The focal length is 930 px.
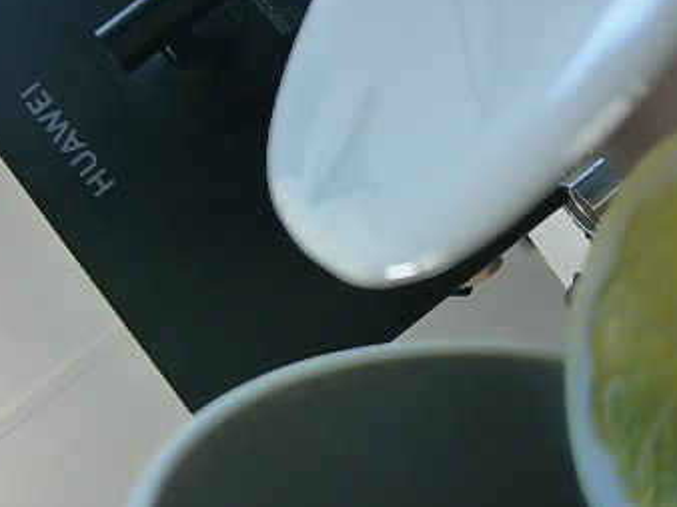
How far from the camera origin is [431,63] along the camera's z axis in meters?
0.091

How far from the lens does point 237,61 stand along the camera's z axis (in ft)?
2.344

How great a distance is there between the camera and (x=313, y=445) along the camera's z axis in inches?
5.67

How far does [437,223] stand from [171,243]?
618mm

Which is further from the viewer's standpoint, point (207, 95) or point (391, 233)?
point (207, 95)

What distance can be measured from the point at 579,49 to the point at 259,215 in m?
0.619

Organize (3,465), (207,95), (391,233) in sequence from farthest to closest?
(3,465)
(207,95)
(391,233)

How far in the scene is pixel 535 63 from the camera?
0.242 ft

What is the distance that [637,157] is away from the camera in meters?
0.619

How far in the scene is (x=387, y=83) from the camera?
3.87 inches

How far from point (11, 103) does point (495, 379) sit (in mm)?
646

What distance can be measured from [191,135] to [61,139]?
0.099 metres

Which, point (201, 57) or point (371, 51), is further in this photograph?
point (201, 57)

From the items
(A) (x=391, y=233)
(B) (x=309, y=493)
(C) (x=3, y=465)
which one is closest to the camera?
(A) (x=391, y=233)

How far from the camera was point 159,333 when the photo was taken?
66.8cm

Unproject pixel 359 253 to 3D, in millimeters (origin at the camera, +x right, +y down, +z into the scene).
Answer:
(2, 0, 88)

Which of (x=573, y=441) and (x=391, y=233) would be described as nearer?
(x=391, y=233)

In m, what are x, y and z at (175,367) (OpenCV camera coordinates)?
(-0.115, 0.080, 0.661)

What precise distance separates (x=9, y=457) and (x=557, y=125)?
2.658m

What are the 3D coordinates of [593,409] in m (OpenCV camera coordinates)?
(0.041, 0.025, 0.146)

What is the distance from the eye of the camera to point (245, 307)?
0.669 metres

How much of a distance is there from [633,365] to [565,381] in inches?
0.61

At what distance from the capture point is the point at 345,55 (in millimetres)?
114
